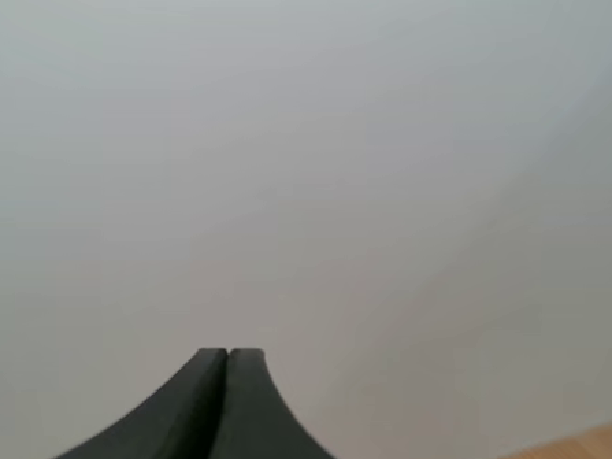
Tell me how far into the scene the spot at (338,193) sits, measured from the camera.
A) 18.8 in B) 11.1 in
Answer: A) 18.8 in
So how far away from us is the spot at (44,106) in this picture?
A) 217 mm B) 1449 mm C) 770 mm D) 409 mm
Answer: D) 409 mm
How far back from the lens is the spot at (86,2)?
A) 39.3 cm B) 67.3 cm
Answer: A) 39.3 cm
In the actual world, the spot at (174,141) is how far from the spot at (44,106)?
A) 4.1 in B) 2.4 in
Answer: A) 4.1 in
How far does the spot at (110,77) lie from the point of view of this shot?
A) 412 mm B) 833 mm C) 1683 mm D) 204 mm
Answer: A) 412 mm
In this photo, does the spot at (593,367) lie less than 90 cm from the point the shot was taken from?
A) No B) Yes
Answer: B) Yes
